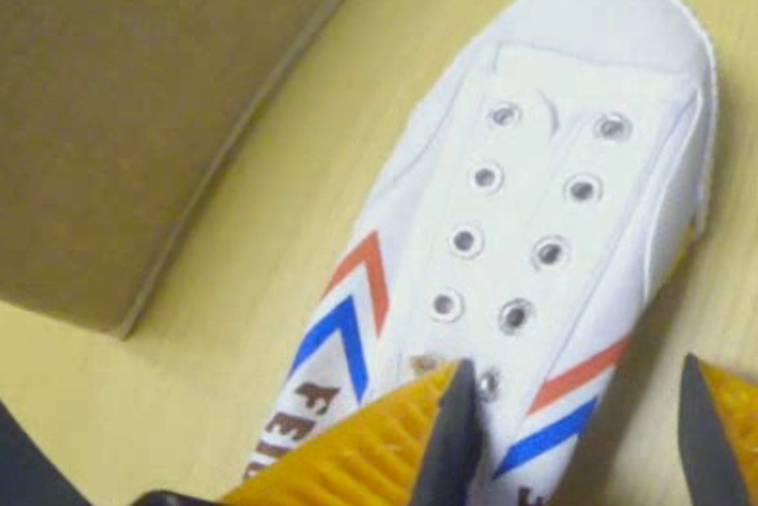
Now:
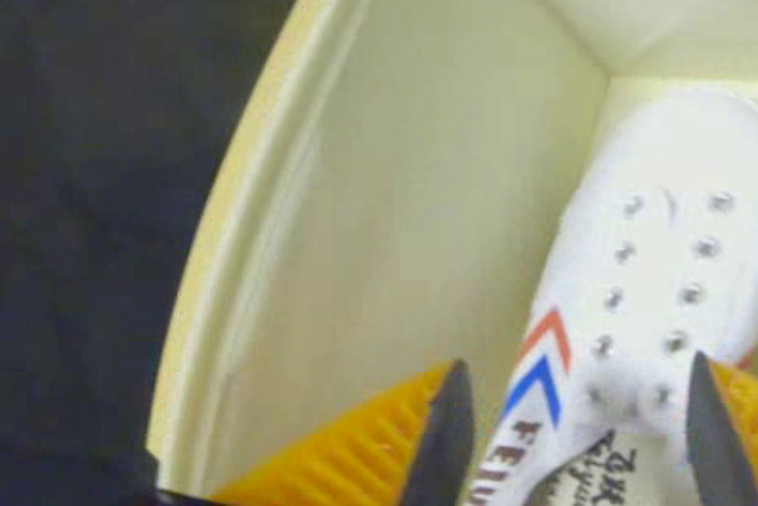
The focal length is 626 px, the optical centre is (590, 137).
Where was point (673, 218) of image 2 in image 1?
moved
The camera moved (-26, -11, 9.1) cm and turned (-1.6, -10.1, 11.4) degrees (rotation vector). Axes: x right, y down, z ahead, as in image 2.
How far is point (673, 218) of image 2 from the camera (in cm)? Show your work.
Match in image 1: it moved, so can't triangulate
Estimated depth ≈ 21.7 cm
